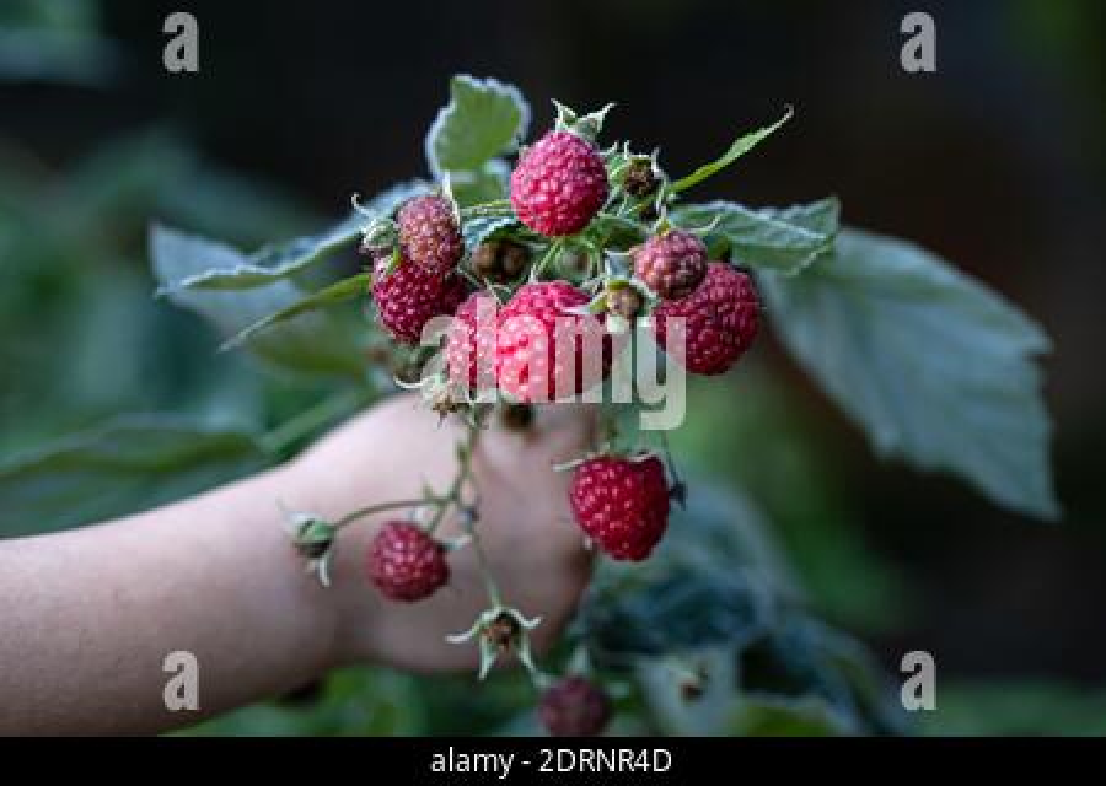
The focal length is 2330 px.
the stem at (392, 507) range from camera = 44.2 centimetres
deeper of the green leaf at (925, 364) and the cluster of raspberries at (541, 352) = the green leaf
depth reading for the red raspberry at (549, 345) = 37.7 centimetres
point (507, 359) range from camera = 37.9 centimetres
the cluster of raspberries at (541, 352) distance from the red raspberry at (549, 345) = 0.2 centimetres
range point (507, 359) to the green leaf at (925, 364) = 17.2 centimetres
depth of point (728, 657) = 53.5 centimetres
